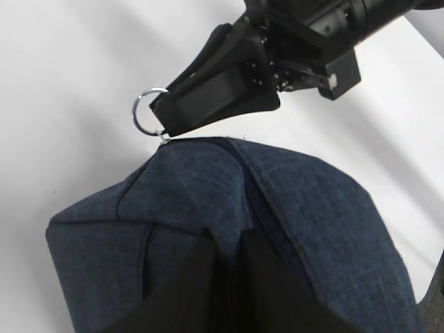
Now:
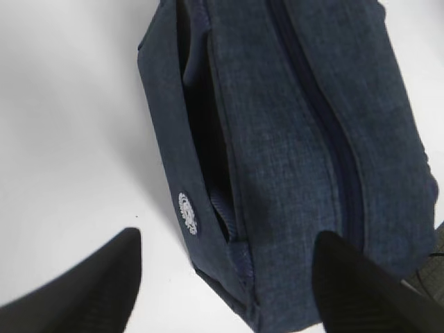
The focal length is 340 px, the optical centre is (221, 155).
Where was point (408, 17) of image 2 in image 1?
[308, 136]
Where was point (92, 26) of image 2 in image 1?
out of view
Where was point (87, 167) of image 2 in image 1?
out of view
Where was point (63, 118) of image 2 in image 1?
out of view
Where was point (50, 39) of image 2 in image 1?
out of view
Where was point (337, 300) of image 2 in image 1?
on the gripper
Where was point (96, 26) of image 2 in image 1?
out of view
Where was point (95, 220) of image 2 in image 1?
out of view
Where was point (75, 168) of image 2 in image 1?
out of view
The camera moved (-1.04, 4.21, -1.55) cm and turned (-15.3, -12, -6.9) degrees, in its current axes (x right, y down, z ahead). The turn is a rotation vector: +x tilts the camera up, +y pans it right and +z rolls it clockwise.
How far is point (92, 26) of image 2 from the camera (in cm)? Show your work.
Same point in image 1: out of view, so can't triangulate
Depth by eye ≈ 31.0 cm
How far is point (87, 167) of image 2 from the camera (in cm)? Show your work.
Same point in image 1: out of view, so can't triangulate
Depth by eye ≈ 30.2 cm
